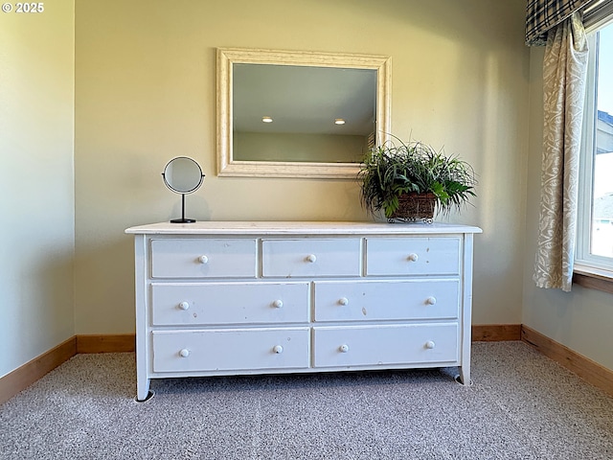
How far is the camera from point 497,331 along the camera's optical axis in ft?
7.50

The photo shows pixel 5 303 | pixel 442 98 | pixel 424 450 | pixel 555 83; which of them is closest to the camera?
pixel 424 450

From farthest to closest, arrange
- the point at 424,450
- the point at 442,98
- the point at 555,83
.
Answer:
the point at 442,98 > the point at 555,83 > the point at 424,450

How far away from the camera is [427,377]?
5.92 feet

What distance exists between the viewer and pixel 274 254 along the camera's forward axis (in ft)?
5.22

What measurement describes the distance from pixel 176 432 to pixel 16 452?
0.55 metres

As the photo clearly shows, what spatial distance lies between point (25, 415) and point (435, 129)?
262 centimetres

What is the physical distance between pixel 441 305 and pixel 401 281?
0.24 m

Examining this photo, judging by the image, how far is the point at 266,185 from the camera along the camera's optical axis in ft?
6.99

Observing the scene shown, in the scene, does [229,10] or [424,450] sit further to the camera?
[229,10]

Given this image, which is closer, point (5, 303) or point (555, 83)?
point (5, 303)

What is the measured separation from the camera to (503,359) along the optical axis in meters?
2.00

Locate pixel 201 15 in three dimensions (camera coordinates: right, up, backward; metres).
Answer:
(-0.64, 1.30, -2.04)

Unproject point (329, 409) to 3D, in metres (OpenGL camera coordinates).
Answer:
(0.10, -0.81, -1.51)

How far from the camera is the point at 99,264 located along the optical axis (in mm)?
2066

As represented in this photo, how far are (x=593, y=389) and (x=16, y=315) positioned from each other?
9.43 feet

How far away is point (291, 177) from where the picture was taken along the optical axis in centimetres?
214

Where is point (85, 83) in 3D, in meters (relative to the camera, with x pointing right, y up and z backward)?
(-1.31, 0.87, -2.00)

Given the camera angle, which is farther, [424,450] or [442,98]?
[442,98]

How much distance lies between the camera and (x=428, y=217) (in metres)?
1.84

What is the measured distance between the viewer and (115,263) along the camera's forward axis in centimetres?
208

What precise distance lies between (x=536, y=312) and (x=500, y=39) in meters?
1.80

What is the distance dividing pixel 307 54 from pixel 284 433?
204 cm
